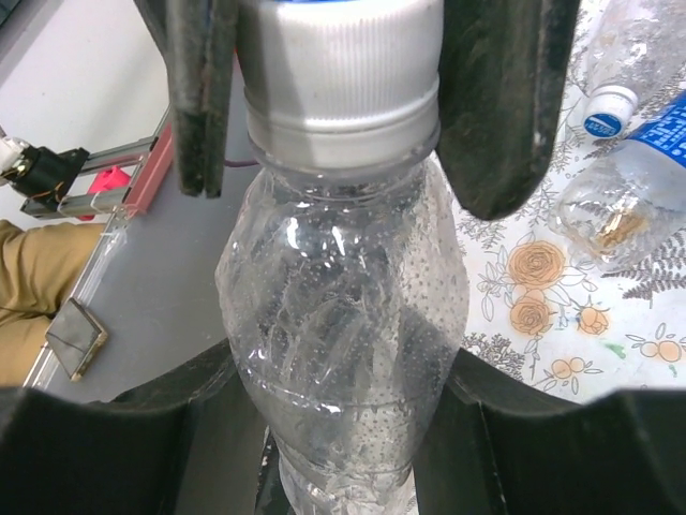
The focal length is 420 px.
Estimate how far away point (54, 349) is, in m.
0.63
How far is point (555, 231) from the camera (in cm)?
32.1
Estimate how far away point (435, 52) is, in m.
0.06
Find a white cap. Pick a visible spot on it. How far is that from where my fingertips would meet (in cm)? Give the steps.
Where the fingertips would meet: pixel (339, 316), depth ≈ 14.9 cm
White cap: pixel (341, 72), depth ≈ 5.9 cm
Forward = object depth - fingertip depth = 5.9 - 14.9 = -9.0 cm
Right of the fingertips ≈ 0.1 cm
Down from the fingertips ≈ -4.6 cm
Distance = √(forward² + right² + down²) = √((-9.0)² + 0.1² + (-4.6)²) = 10.1 cm
